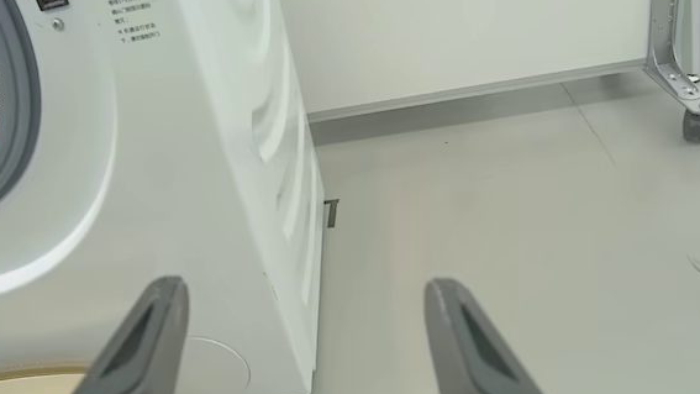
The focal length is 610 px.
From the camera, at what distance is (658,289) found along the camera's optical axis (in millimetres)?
764

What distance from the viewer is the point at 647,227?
87.0 cm

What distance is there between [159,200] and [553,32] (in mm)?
806

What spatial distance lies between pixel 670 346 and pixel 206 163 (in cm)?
53.3

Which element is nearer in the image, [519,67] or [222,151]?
[222,151]

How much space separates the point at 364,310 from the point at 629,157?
20.15 inches

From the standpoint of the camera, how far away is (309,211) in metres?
0.865

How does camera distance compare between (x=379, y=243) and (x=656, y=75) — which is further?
(x=656, y=75)

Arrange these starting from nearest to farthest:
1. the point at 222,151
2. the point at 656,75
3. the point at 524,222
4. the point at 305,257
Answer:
the point at 222,151 < the point at 305,257 < the point at 524,222 < the point at 656,75

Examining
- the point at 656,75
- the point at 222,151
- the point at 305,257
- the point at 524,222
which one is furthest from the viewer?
the point at 656,75

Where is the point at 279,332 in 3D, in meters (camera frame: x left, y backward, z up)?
(0.070, -0.595, -0.133)

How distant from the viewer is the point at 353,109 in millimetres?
1150

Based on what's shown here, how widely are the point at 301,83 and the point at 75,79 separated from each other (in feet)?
2.176

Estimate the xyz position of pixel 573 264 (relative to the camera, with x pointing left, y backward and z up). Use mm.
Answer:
(-285, -824, -89)

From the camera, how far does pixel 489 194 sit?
3.270 ft

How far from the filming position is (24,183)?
0.516 meters

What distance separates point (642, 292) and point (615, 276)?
0.132 feet

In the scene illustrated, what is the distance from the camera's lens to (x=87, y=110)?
484mm

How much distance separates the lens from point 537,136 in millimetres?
1135

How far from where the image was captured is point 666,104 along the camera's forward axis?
1151mm

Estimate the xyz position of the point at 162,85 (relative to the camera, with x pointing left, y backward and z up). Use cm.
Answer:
(14.1, -46.0, 8.3)

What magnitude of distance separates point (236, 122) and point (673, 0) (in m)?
0.852

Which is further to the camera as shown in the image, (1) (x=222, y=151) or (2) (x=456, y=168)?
(2) (x=456, y=168)
